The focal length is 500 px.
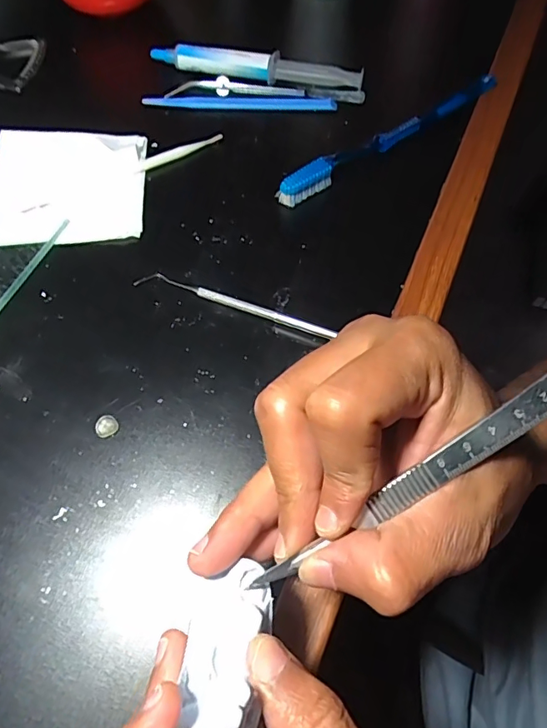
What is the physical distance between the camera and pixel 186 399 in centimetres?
25.6

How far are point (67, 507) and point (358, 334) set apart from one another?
155 mm

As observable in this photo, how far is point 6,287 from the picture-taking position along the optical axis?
286 mm

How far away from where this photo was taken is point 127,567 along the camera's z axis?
0.22 meters

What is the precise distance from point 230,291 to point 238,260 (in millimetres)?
26

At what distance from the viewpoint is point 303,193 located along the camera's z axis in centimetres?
31.2

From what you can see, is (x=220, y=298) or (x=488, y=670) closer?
(x=220, y=298)

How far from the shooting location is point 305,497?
0.16 m

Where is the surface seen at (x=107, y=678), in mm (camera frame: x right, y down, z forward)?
(-66, 125, 198)

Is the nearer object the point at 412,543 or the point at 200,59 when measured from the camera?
the point at 412,543

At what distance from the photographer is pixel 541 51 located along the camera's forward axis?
758 millimetres

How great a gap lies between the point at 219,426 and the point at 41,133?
244 millimetres

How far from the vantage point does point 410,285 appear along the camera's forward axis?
0.28 m

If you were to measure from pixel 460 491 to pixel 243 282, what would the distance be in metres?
0.17

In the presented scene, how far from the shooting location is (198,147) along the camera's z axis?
337mm

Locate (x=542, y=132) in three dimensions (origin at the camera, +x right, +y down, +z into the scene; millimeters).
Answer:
(565, -486, 1049)

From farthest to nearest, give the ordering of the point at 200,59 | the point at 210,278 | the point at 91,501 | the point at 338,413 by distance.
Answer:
the point at 200,59 → the point at 210,278 → the point at 91,501 → the point at 338,413

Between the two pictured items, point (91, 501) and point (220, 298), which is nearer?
point (91, 501)

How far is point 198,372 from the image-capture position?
0.26 m

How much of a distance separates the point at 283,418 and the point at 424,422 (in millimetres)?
47

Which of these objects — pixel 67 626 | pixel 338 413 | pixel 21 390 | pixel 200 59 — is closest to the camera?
pixel 338 413

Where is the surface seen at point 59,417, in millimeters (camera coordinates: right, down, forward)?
(-108, 27, 252)

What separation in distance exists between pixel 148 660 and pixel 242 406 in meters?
0.12
